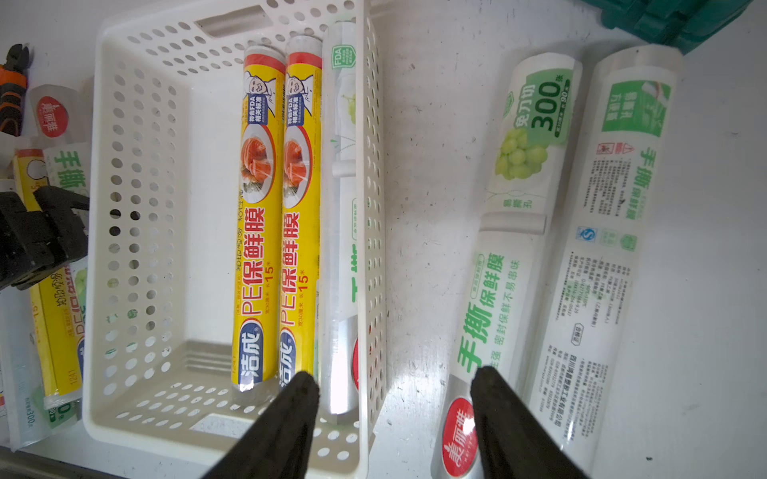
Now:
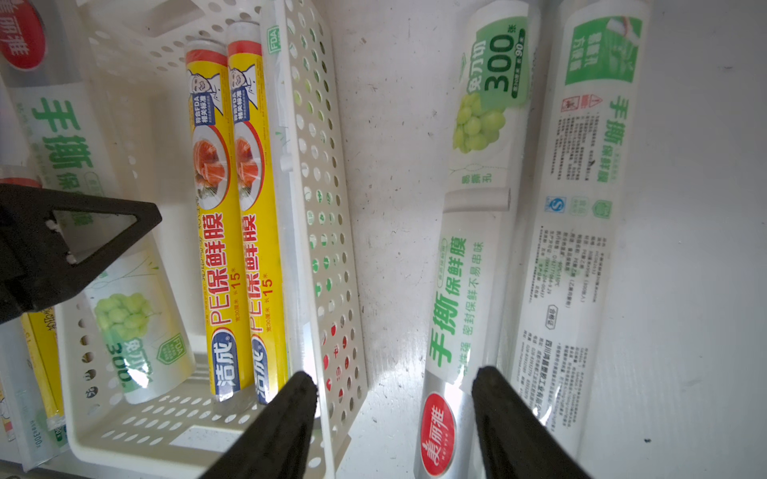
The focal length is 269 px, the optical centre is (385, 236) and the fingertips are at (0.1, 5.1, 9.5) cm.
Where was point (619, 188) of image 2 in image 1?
[644, 225]
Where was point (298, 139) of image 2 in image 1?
[362, 149]
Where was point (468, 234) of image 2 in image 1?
[506, 252]
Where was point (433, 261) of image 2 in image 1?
[461, 274]
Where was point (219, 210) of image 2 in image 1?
[261, 205]
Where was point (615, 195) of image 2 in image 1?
[640, 231]
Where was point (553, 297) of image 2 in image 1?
[580, 317]
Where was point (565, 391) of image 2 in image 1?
[586, 403]
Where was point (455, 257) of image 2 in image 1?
[491, 272]
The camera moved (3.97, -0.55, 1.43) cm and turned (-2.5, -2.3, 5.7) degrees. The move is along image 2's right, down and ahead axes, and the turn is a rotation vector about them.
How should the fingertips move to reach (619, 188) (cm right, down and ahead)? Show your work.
Match in image 1: (644, 225)
Lens distortion: small
Without the rotation = (644, 225) rotated by (2.5, 2.3, -5.7) degrees = (664, 185)
Shift in x = 664 - 619 = 45 px
Pixels from centre = 664 - 385 = 279 px
Depth = (focal length * move right - pixels from centre * move ahead) / shift = (269 * 3.97 - 279 * 1.43) / 45 = (1067.93 - 398.97) / 45 = 668.96 / 45 = 14.9 cm
Right of the camera: about 13.0 cm
Down from the camera: about -2.5 cm
Offset = (right, down, depth) - fingertips = (13.0, -2.5, 14.9) - (0.1, 5.1, 9.5) = (12.9, -7.6, 5.4) cm
Would closing now pinch that exact spot? no
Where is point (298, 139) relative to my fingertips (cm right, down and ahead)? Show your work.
Match in image 1: (362, 149)
Lens distortion: small
Without the rotation = (362, 149) rotated by (2.5, 2.3, -5.7) degrees = (363, 138)
Shift in x = 363 - 298 = 65 px
Pixels from centre = 363 - 385 = -22 px
Depth = (focal length * move right - pixels from centre * move ahead) / shift = (269 * 3.97 - (-22) * 1.43) / 65 = (1067.93 - (-31.46)) / 65 = 1099.39 / 65 = 16.9 cm
Right of the camera: about -5.5 cm
Down from the camera: about -5.7 cm
Offset = (right, down, depth) - fingertips = (-5.5, -5.7, 16.9) - (0.1, 5.1, 9.5) = (-5.6, -10.8, 7.4) cm
Would closing now pinch that exact spot? no
